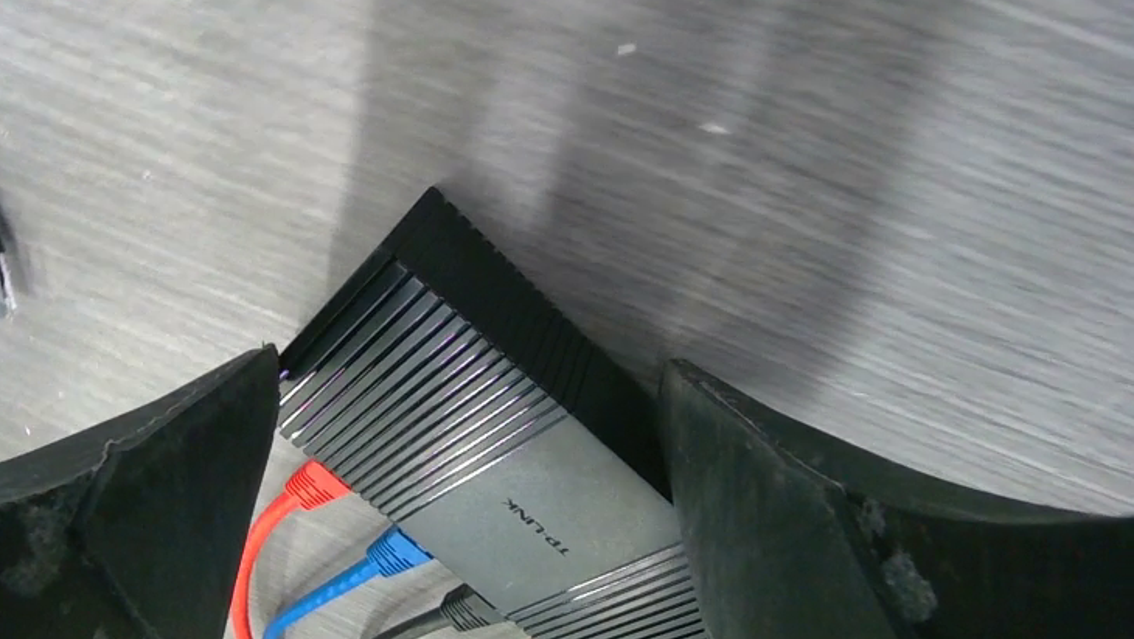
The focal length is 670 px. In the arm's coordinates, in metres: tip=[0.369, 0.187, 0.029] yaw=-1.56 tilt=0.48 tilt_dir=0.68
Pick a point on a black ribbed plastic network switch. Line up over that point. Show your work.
Black ribbed plastic network switch: at (459, 403)
Where the gripper would land: (465, 366)
Gap right in the image ≈ 0.002 m
Gap up in the image ≈ -0.002 m
Image right, in the arm's axes = (cos(yaw), sin(yaw)) = (cos(-1.56), sin(-1.56)) = (0.011, -1.000)
Image up, in the arm's axes = (-sin(yaw), cos(yaw)) = (1.000, 0.011)
Move = gap right × image right + gap up × image up = 0.002 × (0.011, -1.000) + (-0.002) × (1.000, 0.011) = (-0.002, -0.002) m
Goal = tip + move = (0.369, 0.187) + (-0.002, -0.002) = (0.367, 0.185) m
Length of the move = √((-0.002)² + (-0.002)²) = 0.003 m
Lined up to begin with (within 0.02 m)? 0.003 < 0.02, so yes
